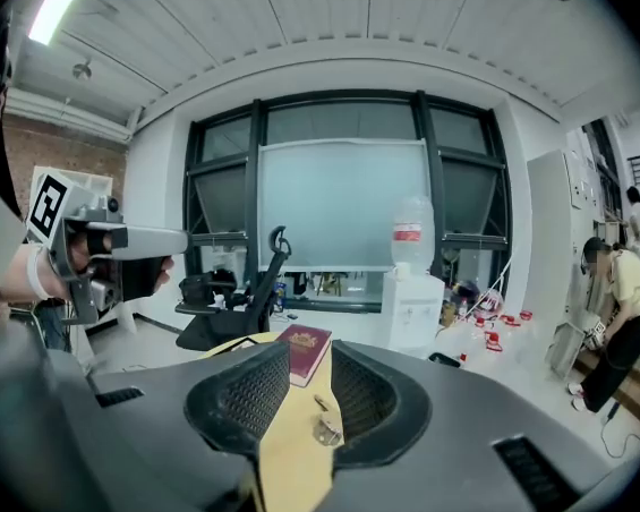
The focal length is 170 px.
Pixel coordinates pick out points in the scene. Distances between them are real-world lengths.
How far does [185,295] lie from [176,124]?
1884 millimetres

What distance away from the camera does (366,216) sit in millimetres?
1479

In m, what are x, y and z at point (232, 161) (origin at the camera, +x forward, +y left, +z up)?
(1.447, 0.852, 0.937)

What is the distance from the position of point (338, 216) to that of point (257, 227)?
754 millimetres

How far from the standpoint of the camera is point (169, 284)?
4.637ft

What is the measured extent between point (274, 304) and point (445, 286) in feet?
6.168

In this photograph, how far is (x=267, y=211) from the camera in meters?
1.575

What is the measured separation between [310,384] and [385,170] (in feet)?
5.326

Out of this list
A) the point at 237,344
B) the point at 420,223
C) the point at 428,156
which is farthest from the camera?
the point at 428,156

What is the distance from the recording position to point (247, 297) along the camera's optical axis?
1637mm

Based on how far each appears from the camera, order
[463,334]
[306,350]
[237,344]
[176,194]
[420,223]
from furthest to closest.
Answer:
[176,194]
[463,334]
[420,223]
[237,344]
[306,350]

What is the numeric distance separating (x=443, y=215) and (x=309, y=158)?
1300 millimetres

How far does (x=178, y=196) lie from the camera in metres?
1.494

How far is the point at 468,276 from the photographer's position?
1647 mm

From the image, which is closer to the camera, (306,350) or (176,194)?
(306,350)

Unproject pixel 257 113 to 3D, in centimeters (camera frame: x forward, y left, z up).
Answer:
(137.3, 61.4, 143.9)

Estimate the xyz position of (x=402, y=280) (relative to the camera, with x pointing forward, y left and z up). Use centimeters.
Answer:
(88.5, -45.2, -13.2)

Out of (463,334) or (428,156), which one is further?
(428,156)

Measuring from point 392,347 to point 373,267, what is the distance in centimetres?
74.4

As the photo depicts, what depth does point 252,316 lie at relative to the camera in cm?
92.6

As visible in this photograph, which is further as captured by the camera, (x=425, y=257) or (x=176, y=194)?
(x=176, y=194)

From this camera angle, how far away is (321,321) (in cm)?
141.2

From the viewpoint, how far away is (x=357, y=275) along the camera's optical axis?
1.618 m
